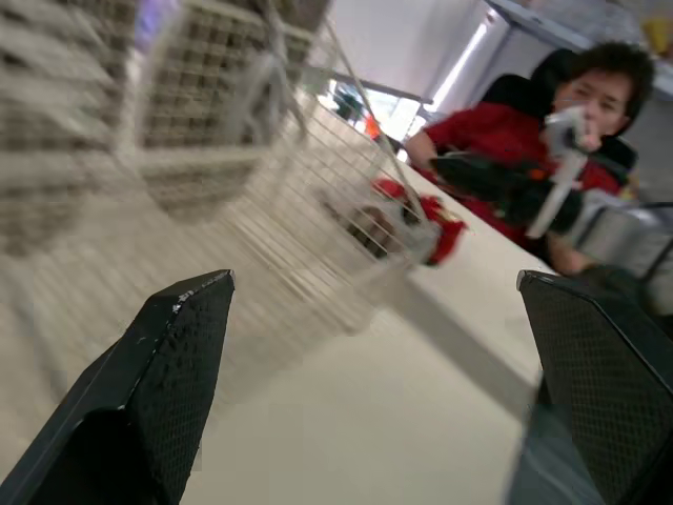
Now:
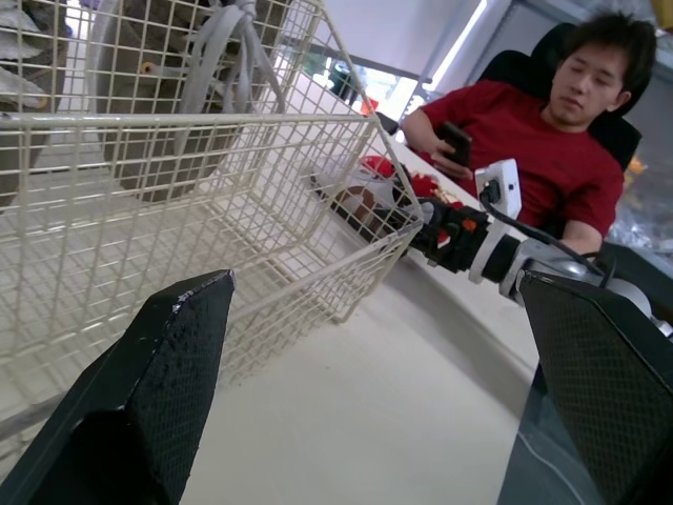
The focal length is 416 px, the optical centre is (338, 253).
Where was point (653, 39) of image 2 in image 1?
[649, 64]
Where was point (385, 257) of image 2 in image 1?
[397, 271]
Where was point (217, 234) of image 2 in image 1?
[240, 252]
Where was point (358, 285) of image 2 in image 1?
[372, 297]
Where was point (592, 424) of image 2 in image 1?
on the gripper
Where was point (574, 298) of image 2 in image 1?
on the gripper
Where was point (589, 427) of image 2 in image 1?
on the gripper
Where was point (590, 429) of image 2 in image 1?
on the gripper
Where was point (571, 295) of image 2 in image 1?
on the gripper
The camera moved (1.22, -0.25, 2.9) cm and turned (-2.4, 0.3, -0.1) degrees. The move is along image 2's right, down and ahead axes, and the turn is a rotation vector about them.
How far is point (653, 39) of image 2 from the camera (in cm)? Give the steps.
Match in image 1: (649, 64)
Lens distortion: small
With the camera's turn undone = (649, 64) rotated by (2.4, -0.3, 0.1) degrees = (652, 44)
Disparity in y = 44 − 39 = 5 px, too small to triangulate
Estimated depth ≈ 86.1 cm
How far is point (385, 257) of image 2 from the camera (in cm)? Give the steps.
Match in image 1: (397, 271)
Lens distortion: small
With the camera's turn undone = (397, 271) rotated by (2.4, -0.3, 0.1) degrees = (395, 254)
Disparity in x = 395 − 385 = 10 px
Pixels from centre = 395 − 338 = 57 px
Depth = (focal length × move right − pixels from centre × move ahead) / disparity = (416 × 1.22 − 57 × 2.9) / 10 = (507.52 − 165.3) / 10 = 342.22 / 10 = 34.2 cm
